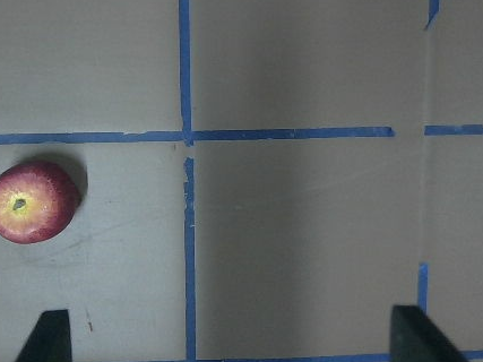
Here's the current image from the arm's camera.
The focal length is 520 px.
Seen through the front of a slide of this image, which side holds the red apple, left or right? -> Left
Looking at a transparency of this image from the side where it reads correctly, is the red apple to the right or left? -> Left
